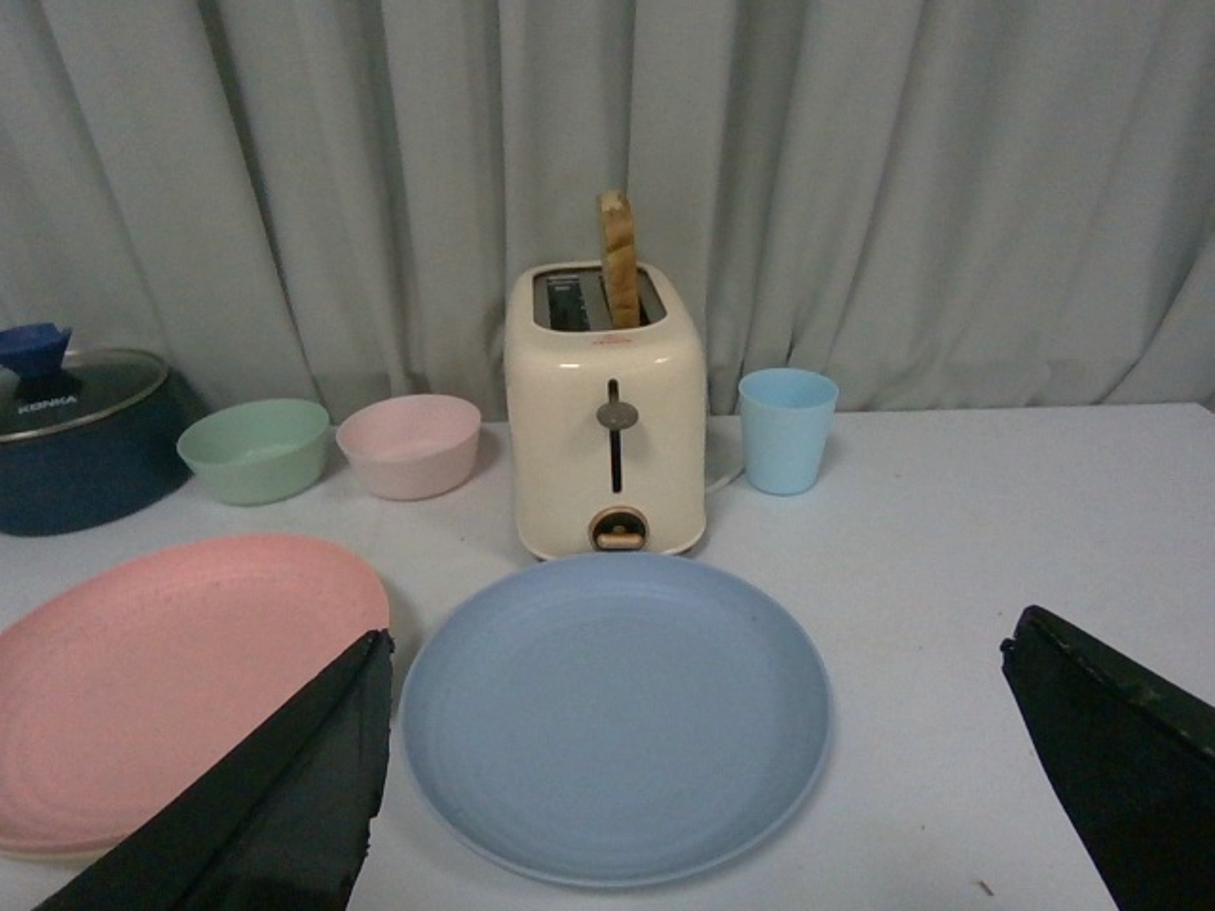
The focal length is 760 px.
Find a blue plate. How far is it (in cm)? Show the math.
Pixel: (617, 712)
Endpoints: (401, 720), (828, 720)
Span in the image = 828 - 401 = 427 px
Real span ≈ 22.0 cm
Depth = focal length * real span / span in the image = 760 * 22.0 / 427 = 39.2 cm
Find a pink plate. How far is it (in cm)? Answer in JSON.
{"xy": [149, 669], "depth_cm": 45.2}
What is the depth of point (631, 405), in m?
0.463
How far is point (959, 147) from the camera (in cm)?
59.5
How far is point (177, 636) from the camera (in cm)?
47.5
